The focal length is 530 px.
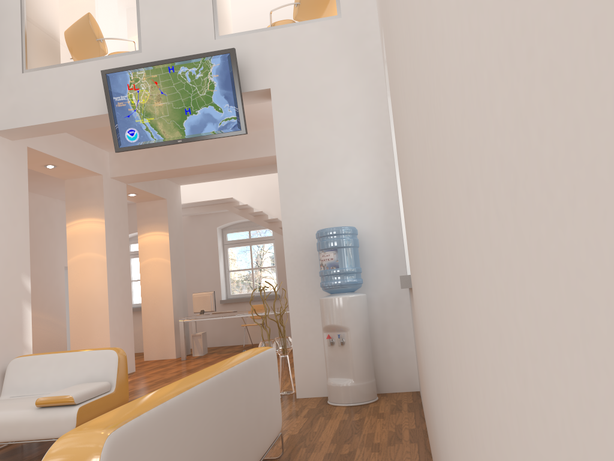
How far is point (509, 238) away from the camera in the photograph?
329mm

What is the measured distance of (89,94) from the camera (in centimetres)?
561

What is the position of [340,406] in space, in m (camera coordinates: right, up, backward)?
(0.27, -1.45, -4.38)

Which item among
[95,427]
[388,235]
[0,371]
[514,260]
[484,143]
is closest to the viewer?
[514,260]

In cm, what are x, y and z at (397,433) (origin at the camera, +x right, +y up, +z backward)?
(58, -130, -341)

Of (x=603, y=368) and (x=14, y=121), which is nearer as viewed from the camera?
(x=603, y=368)

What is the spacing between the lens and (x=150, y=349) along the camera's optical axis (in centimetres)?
990

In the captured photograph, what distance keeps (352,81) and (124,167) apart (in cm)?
446

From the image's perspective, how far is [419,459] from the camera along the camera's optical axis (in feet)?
9.41

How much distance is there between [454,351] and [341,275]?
12.2 ft

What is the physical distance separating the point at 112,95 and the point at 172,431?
450cm

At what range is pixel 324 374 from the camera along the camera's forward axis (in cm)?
488

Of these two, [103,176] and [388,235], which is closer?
[388,235]

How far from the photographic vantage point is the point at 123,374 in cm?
413

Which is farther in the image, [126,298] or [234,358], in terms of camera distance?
[126,298]

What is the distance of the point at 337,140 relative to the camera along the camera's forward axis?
201 inches

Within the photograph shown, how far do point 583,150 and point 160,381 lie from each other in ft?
23.9

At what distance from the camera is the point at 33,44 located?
19.1 ft

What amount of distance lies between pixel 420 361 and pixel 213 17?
405 centimetres

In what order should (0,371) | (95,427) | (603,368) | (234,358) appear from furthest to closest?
(0,371), (234,358), (95,427), (603,368)

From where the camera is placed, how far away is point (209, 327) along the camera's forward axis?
1174cm

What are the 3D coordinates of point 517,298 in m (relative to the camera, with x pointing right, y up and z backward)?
(0.13, -0.04, -0.32)

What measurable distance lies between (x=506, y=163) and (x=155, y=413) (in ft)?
4.64
